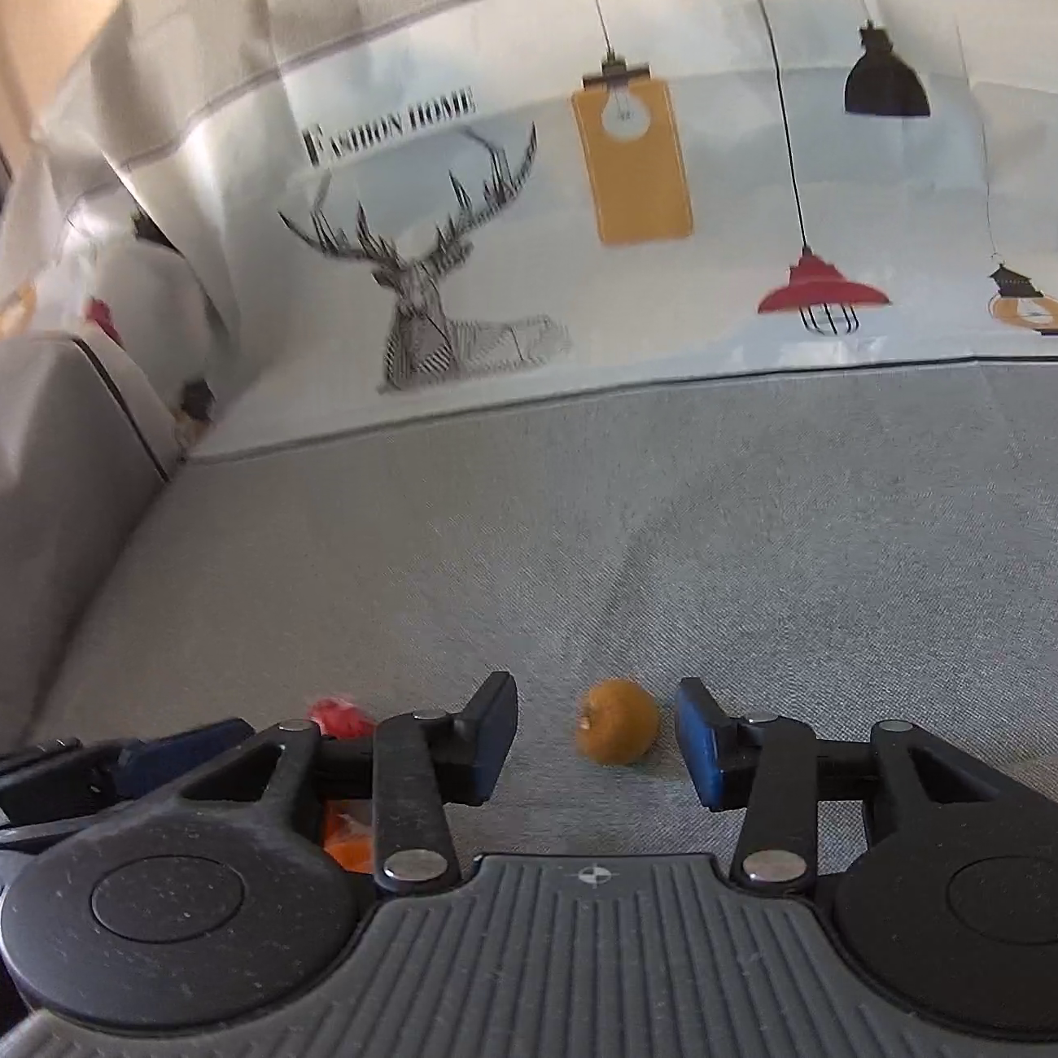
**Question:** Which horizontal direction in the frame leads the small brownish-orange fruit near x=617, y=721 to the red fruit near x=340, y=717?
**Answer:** left

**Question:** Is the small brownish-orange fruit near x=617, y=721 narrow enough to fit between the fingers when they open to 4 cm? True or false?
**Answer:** true

